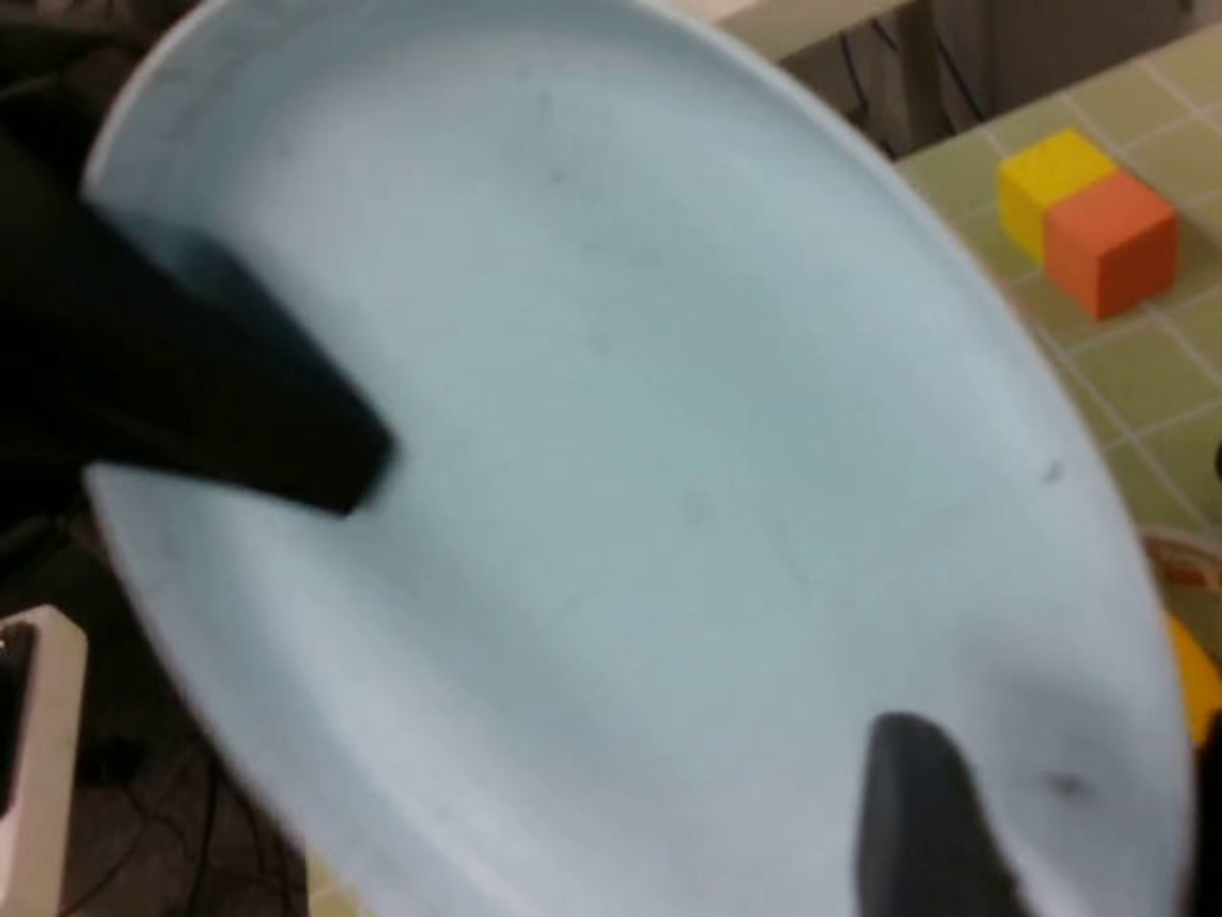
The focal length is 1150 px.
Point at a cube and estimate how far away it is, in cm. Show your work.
Pixel: (1114, 234)
Edge pixels: (1049, 276), (1175, 213)
Span in pixels = √((1175 − 1049)² + (276 − 213)²) = 141 px
Actual span ≈ 5.4 cm
Depth = focal length × actual span / span in pixels = 1150 × 5.4 / 141 = 44.0 cm
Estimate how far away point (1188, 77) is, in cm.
52.0
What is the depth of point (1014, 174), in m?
0.470
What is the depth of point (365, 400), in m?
0.179
